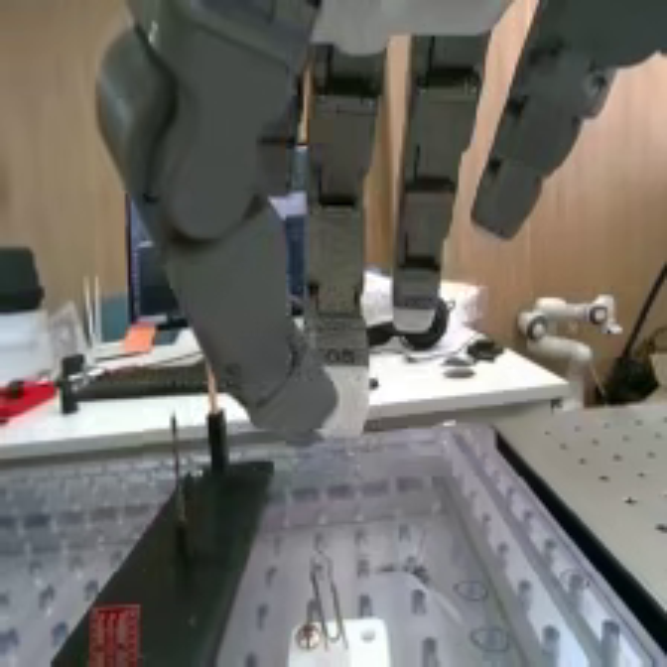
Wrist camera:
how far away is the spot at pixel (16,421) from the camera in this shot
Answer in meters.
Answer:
0.759 m
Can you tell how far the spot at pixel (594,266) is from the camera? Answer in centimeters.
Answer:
262.1 cm
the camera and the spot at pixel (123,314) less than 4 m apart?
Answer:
yes
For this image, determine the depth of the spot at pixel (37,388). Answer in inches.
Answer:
33.9 in
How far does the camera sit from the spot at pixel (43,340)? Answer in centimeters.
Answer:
123.4 cm
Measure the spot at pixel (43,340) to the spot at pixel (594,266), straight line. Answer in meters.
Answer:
2.930 m
